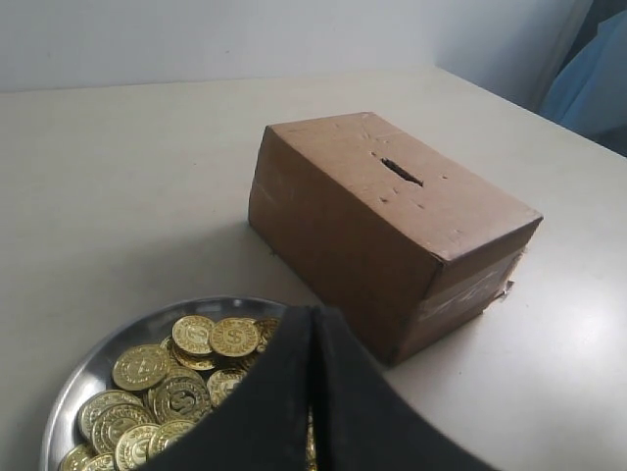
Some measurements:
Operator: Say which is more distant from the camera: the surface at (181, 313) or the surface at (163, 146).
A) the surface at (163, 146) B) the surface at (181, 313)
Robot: A)
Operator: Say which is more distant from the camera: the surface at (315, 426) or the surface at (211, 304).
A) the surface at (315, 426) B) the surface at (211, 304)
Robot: B)
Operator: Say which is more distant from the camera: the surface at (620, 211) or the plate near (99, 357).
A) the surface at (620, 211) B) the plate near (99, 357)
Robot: A)
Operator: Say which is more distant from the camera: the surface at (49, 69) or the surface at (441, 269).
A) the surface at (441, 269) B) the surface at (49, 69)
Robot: B)
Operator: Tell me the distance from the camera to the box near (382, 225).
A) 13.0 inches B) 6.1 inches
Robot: A)
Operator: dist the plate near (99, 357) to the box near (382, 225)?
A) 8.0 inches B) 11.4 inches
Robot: A)
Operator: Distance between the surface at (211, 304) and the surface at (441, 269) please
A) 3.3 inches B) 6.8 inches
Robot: B)
